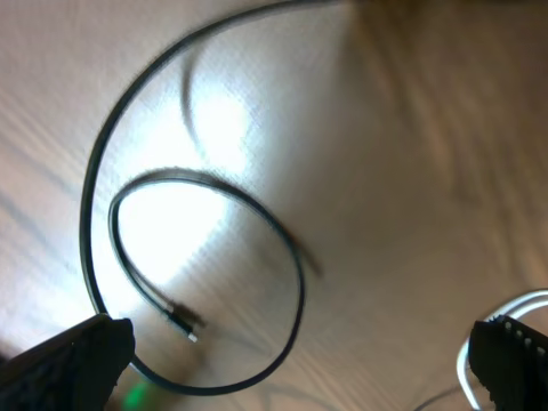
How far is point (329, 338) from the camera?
279 millimetres

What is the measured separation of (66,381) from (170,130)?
0.167 metres

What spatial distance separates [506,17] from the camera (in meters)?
0.166

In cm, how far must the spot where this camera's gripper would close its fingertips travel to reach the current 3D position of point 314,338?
19.9

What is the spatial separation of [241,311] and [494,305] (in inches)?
7.10

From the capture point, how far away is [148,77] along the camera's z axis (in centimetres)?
20.5

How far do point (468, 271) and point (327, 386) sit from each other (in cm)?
15.4

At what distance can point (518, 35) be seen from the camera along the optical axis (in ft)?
0.553

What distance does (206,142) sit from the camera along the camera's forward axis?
21.8 cm

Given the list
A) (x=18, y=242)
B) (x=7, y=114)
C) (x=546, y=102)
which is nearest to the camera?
(x=546, y=102)

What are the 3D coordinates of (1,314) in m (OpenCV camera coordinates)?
(-0.217, 0.087, 0.313)

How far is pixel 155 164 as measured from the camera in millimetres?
229

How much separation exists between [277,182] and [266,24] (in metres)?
0.086

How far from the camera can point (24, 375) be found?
0.067m

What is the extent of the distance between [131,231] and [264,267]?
92 mm

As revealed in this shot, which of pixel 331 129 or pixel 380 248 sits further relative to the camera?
pixel 380 248

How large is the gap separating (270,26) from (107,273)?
0.203 m

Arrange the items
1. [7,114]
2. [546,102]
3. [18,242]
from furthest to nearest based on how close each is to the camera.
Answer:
[18,242], [7,114], [546,102]

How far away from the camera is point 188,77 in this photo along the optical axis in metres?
0.202

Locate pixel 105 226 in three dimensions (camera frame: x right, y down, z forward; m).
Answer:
(-0.112, 0.014, 0.257)

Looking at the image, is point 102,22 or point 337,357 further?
point 337,357

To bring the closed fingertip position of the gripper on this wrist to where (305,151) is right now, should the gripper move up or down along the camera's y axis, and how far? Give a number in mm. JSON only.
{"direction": "up", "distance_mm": 65}

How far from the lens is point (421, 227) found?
225mm

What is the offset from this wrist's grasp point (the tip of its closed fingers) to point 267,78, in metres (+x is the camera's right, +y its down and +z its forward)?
(-0.010, -0.101, 0.101)

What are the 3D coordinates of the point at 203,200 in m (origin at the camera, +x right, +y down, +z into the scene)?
(-0.043, -0.003, 0.237)

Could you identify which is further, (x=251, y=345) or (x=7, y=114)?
(x=251, y=345)

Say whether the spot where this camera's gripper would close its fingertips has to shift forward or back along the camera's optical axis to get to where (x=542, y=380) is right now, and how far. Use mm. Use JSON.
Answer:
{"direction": "back", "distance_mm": 29}
